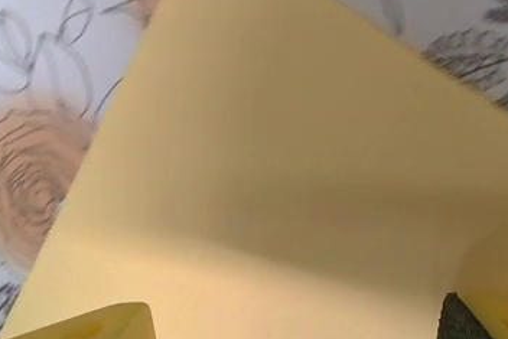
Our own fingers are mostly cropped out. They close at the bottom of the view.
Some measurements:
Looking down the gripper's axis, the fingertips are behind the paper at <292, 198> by 2 cm.
